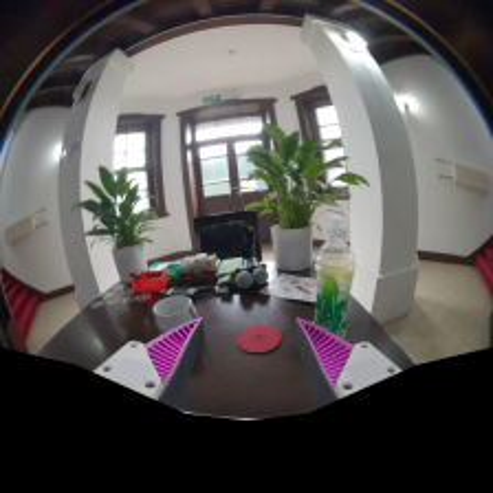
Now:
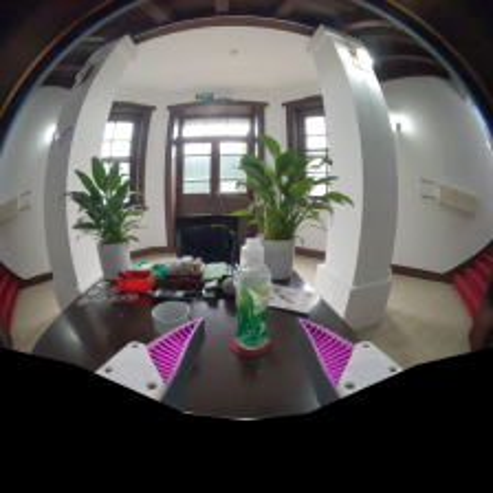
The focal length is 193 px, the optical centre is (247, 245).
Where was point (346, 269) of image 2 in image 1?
[371, 258]
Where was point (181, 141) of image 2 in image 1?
[196, 146]
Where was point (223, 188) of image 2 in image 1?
[243, 187]
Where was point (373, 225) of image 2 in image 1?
[393, 209]
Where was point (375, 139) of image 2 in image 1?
[383, 119]
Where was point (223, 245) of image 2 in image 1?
[242, 241]
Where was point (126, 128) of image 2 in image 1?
[138, 139]
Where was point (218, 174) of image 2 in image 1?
[237, 175]
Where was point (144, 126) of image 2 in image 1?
[155, 135]
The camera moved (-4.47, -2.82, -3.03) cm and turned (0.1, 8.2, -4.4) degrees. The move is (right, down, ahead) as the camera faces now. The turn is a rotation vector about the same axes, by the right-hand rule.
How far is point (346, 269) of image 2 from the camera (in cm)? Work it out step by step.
Match in image 1: (371, 258)
Lens distortion: too large to triangulate
Depth by eye: about 123.4 cm
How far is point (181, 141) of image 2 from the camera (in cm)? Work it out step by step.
Match in image 1: (196, 146)
Lens distortion: too large to triangulate
Depth by eye: about 323.0 cm
